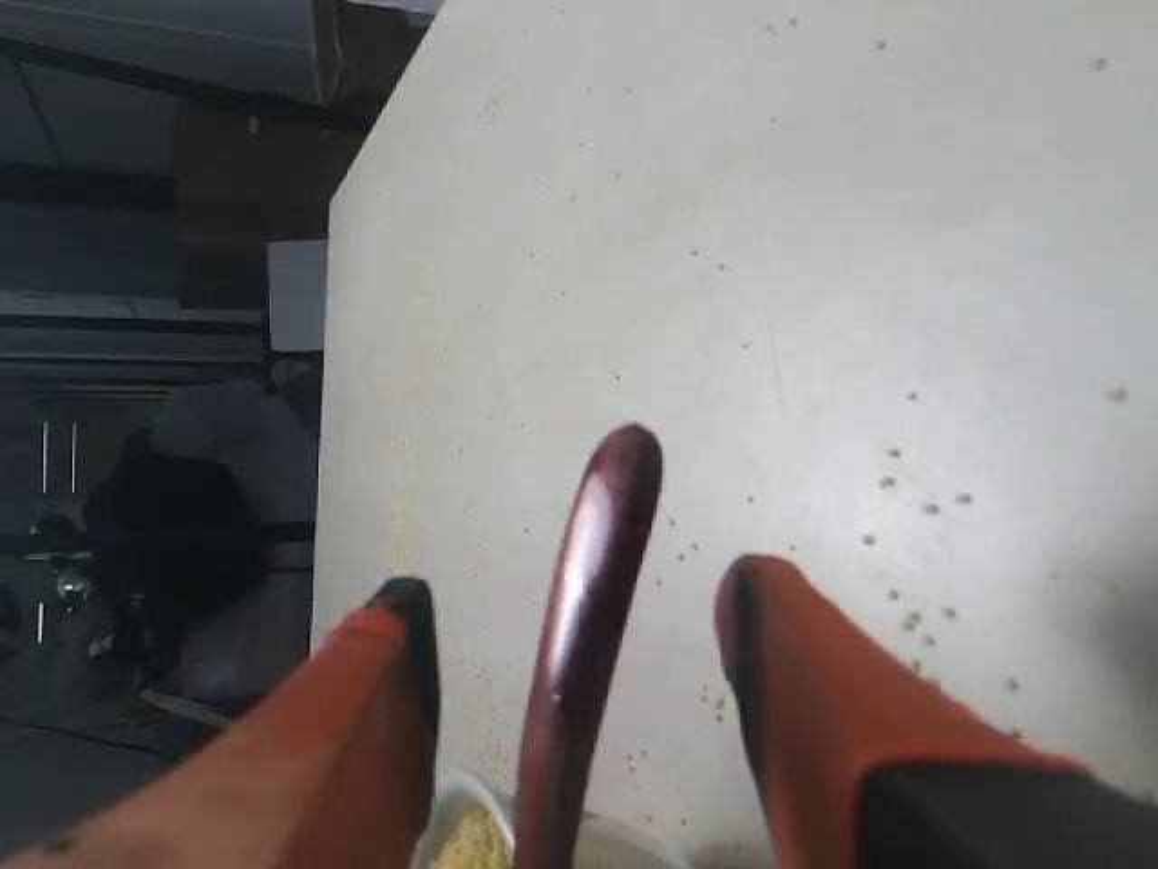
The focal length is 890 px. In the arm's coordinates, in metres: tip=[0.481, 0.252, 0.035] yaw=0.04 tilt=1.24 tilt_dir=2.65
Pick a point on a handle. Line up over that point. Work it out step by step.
Handle: at (605, 506)
Where the gripper would land: (587, 648)
Gap right in the image ≈ 0.007 m
Gap up in the image ≈ 0.019 m
Image right, in the arm's axes = (cos(yaw), sin(yaw)) = (cos(0.04), sin(0.04)) = (0.999, 0.040)
Image up, in the arm's axes = (-sin(yaw), cos(yaw)) = (-0.040, 0.999)
Move = gap right · image right + gap up · image up = 0.007 · (0.999, 0.040) + 0.019 · (-0.040, 0.999) = (0.006, 0.019) m
Target = tip + move = (0.481, 0.252) + (0.006, 0.019) = (0.487, 0.271) m
Length of the move = √(0.006² + 0.019²) = 0.01992 m
Lined up before moving (within 0.02 m)? 0.01992 < 0.02, so yes
